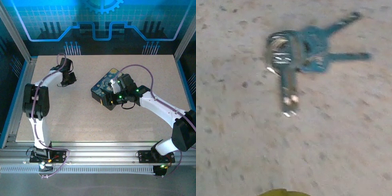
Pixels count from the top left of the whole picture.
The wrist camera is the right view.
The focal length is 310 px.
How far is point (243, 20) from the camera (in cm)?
13.8
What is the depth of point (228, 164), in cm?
14.0
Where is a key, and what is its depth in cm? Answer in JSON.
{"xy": [289, 86], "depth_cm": 14.3}
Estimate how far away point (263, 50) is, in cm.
14.0
